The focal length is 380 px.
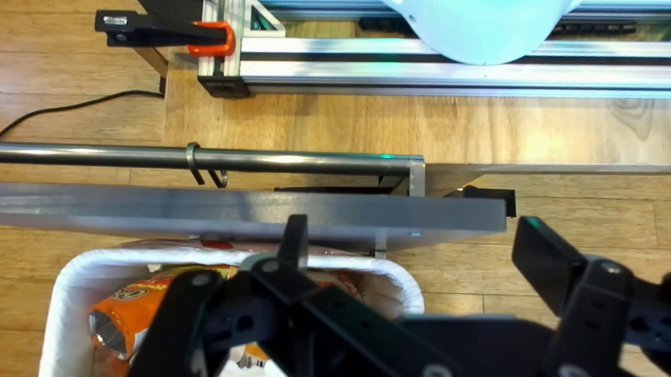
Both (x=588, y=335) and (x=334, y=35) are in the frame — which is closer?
(x=588, y=335)

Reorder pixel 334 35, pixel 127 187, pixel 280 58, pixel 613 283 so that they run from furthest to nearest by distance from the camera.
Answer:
pixel 334 35, pixel 280 58, pixel 127 187, pixel 613 283

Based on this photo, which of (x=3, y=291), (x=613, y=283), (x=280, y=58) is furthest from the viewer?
(x=3, y=291)

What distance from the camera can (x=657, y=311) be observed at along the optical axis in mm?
110

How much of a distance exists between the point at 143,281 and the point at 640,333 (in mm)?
445

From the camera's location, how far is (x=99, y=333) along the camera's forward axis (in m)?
0.419

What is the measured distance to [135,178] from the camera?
43.94 inches

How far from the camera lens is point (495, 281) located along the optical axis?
108.9cm

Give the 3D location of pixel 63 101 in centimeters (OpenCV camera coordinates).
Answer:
(-83.6, -27.0, 117.0)

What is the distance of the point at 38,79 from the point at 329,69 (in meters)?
1.266

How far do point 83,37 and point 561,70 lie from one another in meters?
1.360

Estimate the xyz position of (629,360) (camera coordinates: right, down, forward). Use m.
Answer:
(0.813, 0.478, 1.076)

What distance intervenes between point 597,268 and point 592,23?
1.165 ft

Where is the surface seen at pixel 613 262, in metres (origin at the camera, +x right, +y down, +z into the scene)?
(0.085, 0.022, 0.119)

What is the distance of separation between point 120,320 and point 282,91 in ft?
0.898

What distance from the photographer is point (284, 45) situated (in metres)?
0.341

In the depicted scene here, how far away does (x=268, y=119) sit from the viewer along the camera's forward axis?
368 millimetres

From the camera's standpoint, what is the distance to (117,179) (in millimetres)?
1116

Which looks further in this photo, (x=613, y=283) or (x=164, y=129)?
(x=164, y=129)

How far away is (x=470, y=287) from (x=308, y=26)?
92.0 cm

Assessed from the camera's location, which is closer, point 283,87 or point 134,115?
point 283,87

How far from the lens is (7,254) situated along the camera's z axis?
1109 mm

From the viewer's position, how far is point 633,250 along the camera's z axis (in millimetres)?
1113
